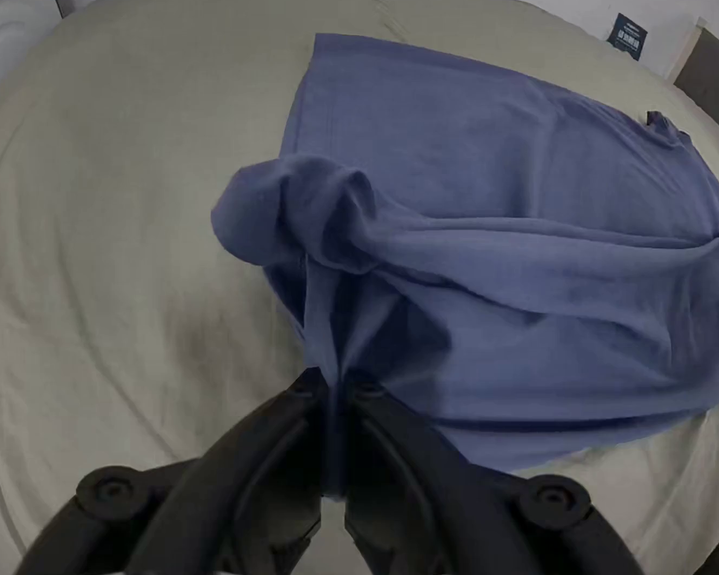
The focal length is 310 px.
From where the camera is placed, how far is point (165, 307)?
0.398 ft

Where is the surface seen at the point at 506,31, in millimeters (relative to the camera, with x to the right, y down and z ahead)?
(238, -381, 322)

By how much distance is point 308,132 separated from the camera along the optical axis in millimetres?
165

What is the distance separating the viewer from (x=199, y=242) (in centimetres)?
13.4

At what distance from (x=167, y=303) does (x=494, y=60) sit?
1.223 ft

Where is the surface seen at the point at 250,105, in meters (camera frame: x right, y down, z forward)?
(-0.074, -0.123, 0.174)

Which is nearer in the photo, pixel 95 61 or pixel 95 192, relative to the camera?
pixel 95 192

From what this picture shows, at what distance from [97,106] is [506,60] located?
428 millimetres

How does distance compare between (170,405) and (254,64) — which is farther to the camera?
(254,64)

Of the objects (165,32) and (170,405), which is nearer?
(170,405)

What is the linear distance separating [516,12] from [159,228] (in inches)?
30.16

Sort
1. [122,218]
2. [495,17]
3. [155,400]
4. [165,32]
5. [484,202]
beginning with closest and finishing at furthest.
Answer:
[155,400] → [122,218] → [484,202] → [165,32] → [495,17]

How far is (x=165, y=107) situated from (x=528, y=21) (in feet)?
2.22

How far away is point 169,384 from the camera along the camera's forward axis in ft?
0.36

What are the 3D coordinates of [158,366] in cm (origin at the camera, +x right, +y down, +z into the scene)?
(-8.6, 3.7, 11.2)

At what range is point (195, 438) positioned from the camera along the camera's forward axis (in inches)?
4.07

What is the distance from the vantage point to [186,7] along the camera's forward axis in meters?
0.28

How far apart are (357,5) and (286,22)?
12.5 cm

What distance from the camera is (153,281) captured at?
0.407 feet

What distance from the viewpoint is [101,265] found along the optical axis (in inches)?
4.79

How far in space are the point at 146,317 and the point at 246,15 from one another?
370 millimetres

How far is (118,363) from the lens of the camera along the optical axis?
0.357ft

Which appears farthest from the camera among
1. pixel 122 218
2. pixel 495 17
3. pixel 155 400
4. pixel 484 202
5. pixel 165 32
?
pixel 495 17
